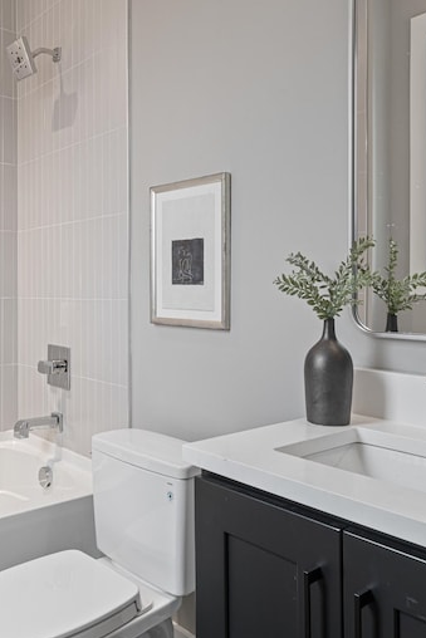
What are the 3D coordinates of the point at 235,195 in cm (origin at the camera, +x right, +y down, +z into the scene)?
(6, -34, 167)

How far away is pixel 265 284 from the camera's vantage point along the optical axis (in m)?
1.61

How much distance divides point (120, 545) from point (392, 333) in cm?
93

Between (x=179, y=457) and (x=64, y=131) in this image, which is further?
(x=64, y=131)

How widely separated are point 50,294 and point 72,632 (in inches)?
57.3

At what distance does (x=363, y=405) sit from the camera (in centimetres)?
138

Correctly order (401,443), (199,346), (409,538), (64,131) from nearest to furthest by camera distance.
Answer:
(409,538) → (401,443) → (199,346) → (64,131)

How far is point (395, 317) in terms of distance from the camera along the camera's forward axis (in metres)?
1.34

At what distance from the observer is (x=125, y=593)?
1.44 metres

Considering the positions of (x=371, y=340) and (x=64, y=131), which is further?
(x=64, y=131)

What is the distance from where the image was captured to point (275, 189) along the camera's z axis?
156cm

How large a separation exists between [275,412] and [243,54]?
0.97 metres

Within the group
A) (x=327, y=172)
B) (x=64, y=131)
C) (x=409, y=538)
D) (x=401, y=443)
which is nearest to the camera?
(x=409, y=538)

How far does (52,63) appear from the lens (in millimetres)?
2419

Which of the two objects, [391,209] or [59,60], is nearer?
[391,209]

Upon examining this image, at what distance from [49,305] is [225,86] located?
4.01ft

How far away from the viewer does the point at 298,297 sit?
4.93 feet

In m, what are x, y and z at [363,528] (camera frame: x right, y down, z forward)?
(0.21, 0.30, 0.90)

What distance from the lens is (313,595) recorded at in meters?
0.96

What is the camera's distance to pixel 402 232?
51.8 inches

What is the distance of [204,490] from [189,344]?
73cm

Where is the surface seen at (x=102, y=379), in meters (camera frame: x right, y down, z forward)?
(-0.41, 0.22, 2.18)

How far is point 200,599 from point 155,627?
0.54 metres
